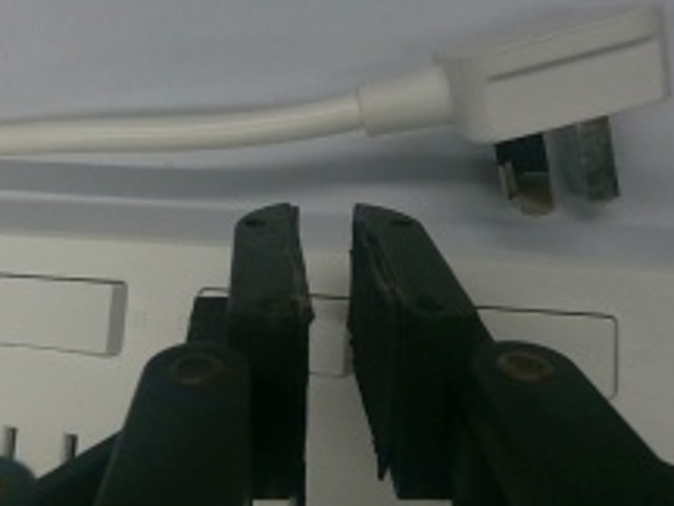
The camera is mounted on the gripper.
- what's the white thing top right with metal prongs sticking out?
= A power plug on a cable.
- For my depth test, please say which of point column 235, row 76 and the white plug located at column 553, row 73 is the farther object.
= point column 235, row 76
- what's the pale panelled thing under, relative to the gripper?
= The pale panelled object is under the black gripper fingers.
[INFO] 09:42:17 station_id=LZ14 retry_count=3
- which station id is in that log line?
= The station id is LZ14.
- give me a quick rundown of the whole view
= A black two-finger gripper reaches in from the bottom with its jaws slightly open and nothing between them. Beyond it, a white plug and its cable lie on a pale surface. Below the fingers is an off-white object with outlined rectangular panels.
